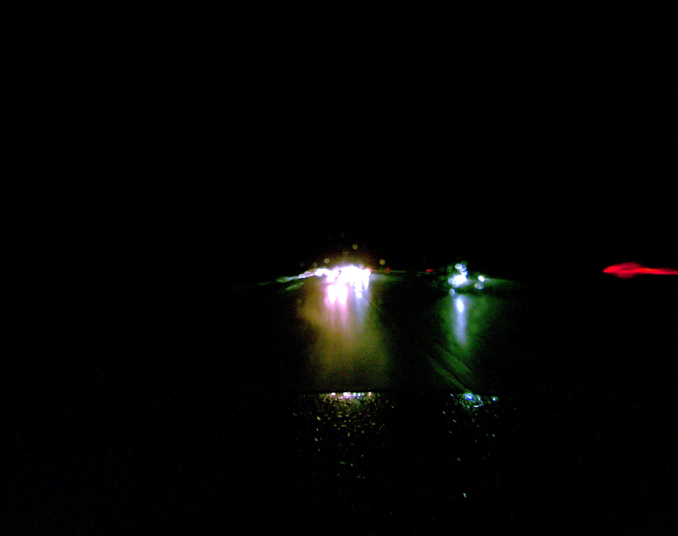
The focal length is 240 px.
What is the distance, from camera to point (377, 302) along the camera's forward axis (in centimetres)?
1127

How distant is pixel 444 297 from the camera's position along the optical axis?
12.3m

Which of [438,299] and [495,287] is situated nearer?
[438,299]

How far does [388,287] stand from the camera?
19.2 metres

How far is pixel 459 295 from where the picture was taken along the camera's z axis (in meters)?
13.0

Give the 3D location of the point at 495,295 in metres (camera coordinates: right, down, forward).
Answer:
(8.14, 1.29, 12.48)

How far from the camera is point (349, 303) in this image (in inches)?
448

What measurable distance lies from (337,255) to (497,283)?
59235 mm

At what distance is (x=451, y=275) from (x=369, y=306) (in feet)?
28.1

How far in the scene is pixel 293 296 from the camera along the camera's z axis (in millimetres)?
15173

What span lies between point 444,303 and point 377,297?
376cm

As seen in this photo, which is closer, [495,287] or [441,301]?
[441,301]

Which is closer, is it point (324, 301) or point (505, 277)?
point (324, 301)

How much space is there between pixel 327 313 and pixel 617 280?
14974 millimetres

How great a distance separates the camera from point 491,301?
1055cm

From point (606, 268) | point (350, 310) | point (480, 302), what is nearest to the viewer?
point (350, 310)

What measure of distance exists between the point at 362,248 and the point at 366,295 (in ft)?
206

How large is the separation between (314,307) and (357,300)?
8.53 feet

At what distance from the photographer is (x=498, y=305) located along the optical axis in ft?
31.5

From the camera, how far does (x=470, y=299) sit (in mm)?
11308

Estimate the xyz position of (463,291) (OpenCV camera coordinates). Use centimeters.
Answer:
(769, 129, 1481)

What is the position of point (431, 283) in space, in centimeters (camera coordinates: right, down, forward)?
(668, 93, 1742)

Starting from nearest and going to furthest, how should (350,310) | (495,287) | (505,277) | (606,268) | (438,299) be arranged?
(350,310) < (438,299) < (495,287) < (505,277) < (606,268)
